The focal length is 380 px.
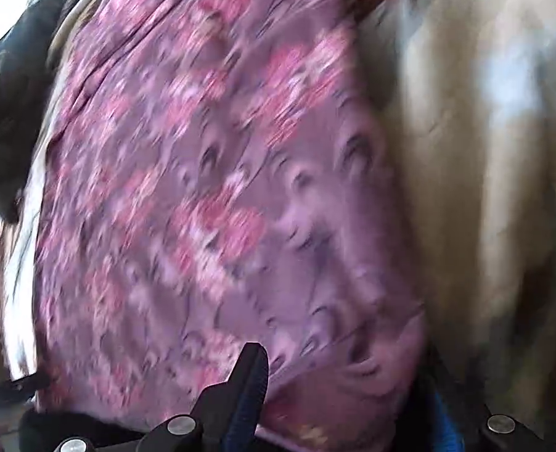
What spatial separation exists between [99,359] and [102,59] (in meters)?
0.34

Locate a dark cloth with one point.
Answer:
[13, 91]

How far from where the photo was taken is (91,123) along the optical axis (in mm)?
359

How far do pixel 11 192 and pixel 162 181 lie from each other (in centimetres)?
55.8

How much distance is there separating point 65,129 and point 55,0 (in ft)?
1.51

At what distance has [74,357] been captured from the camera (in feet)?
0.98

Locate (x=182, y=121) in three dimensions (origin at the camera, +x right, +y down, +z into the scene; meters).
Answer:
(-0.059, -0.064, 0.221)

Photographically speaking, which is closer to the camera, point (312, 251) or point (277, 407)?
point (277, 407)

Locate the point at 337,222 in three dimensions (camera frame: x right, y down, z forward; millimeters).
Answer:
(20, -1, 126)

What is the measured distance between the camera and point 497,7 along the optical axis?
0.11m

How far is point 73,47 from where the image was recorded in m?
0.54

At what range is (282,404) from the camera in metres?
0.11

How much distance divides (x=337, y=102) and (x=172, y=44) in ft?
0.62

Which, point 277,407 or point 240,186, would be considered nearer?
point 277,407

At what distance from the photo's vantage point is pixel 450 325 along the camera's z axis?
119mm

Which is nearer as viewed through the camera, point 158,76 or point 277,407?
point 277,407

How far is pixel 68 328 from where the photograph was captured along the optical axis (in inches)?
12.33

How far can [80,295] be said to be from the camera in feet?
0.98
